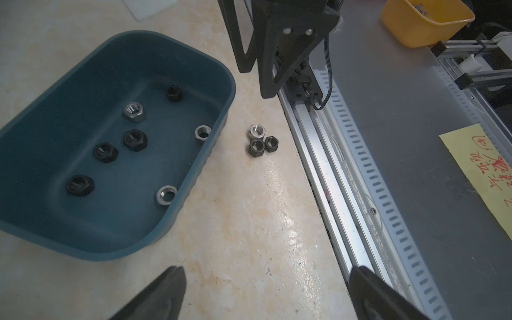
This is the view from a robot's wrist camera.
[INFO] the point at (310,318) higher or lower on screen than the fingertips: lower
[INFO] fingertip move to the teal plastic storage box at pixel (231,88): 3.8 centimeters left, 7.1 centimeters up, 18.3 centimeters forward
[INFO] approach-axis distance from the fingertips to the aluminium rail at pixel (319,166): 19.7 centimeters
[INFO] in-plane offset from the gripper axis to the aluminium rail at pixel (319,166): 9.2 centimeters right, 3.8 centimeters down
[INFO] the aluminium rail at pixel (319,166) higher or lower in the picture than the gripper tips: higher
